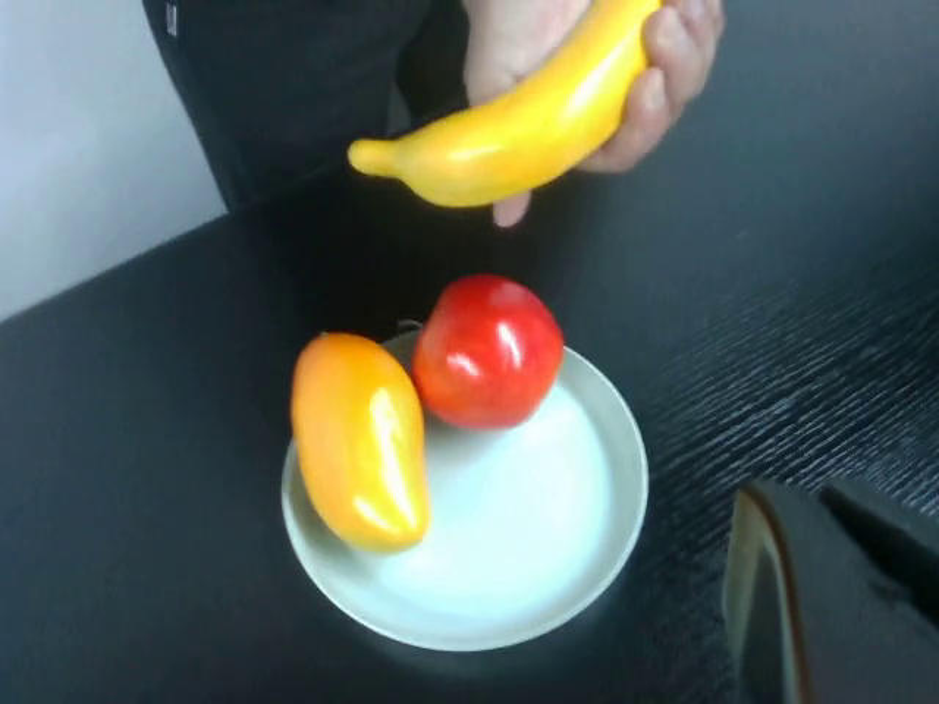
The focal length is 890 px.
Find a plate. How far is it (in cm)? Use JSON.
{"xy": [587, 544], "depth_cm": 43.8}
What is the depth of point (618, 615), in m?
0.421
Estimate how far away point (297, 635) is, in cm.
42.8
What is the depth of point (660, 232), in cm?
54.5
